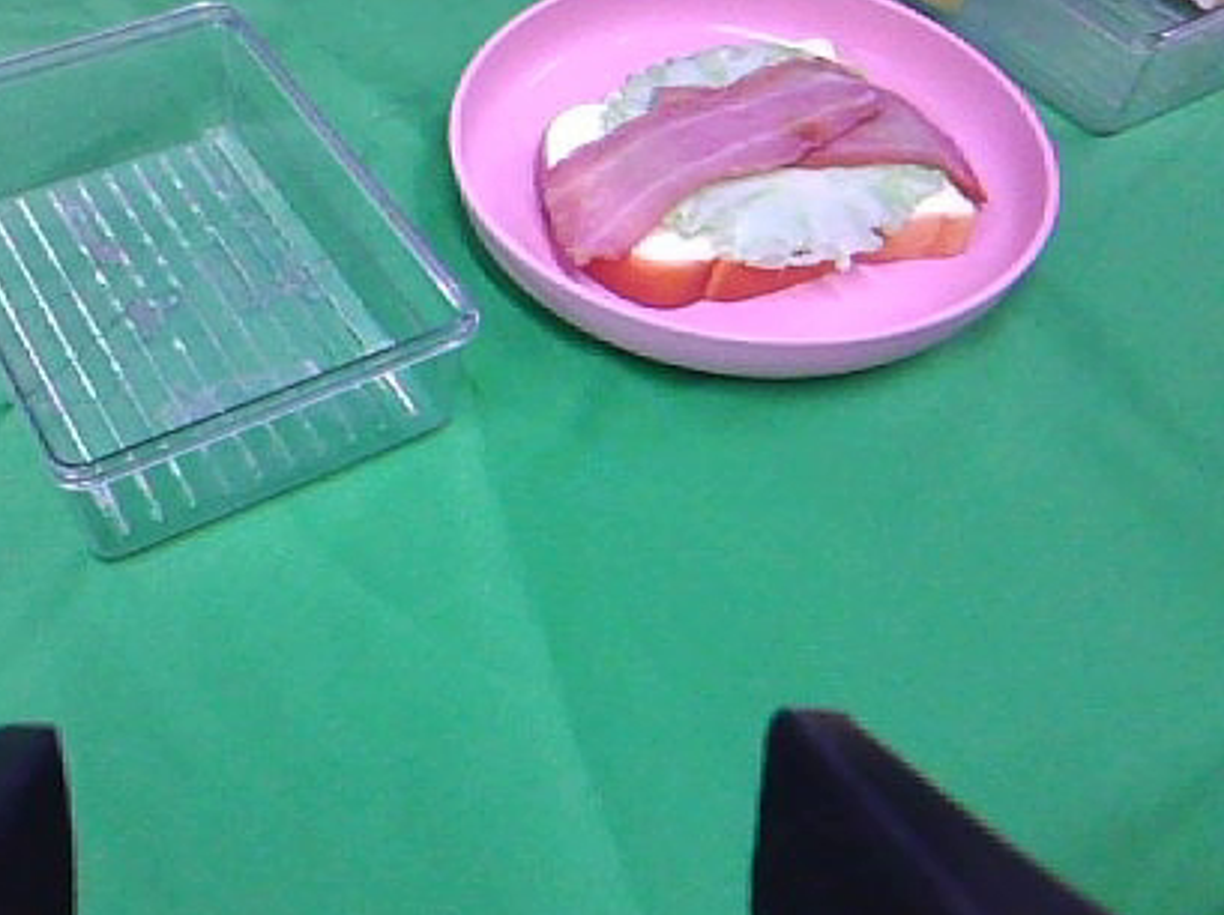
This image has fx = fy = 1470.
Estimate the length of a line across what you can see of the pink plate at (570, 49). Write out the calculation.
Physical span ≈ 20.8 cm
Edges: (456, 170), (1057, 170)
Span in the image = 1057 − 456 = 601 px
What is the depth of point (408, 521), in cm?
45.0
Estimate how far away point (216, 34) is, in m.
0.54
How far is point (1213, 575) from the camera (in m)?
0.44
